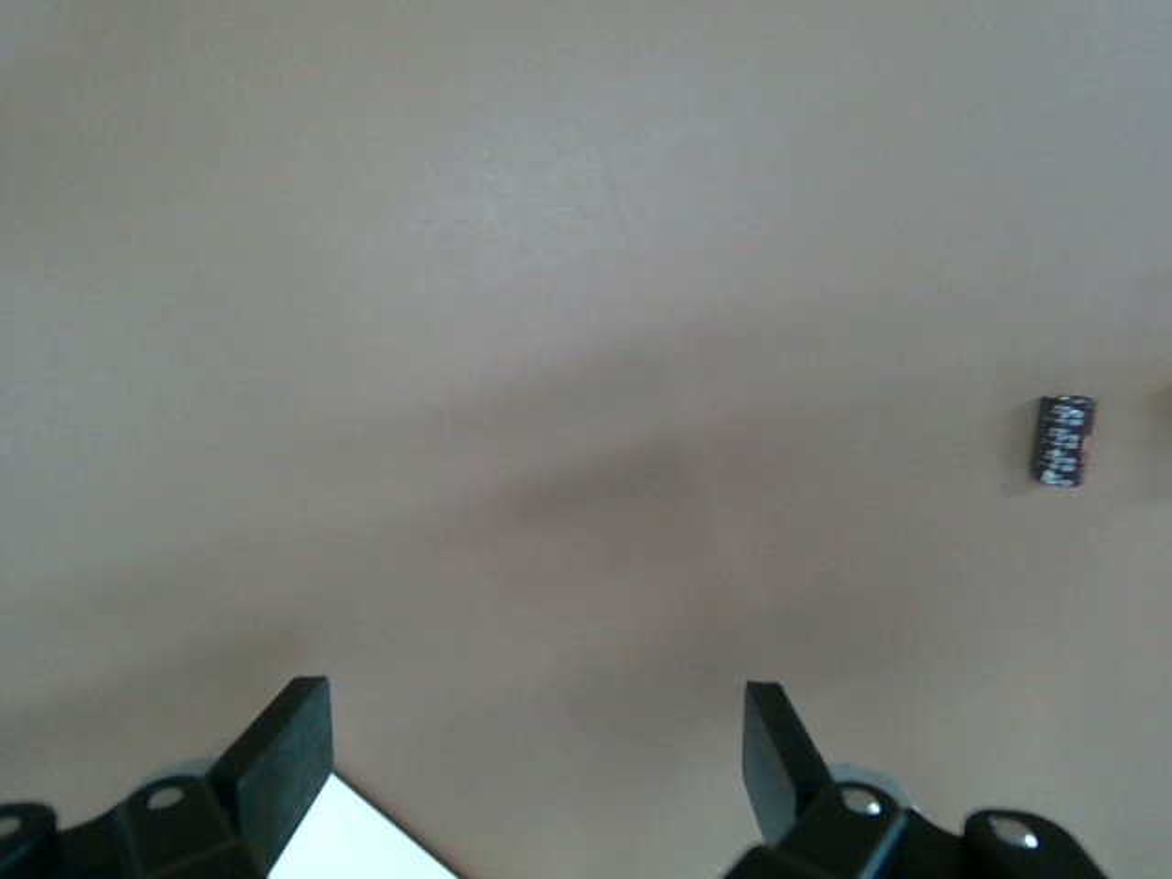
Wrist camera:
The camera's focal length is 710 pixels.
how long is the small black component 6.3cm
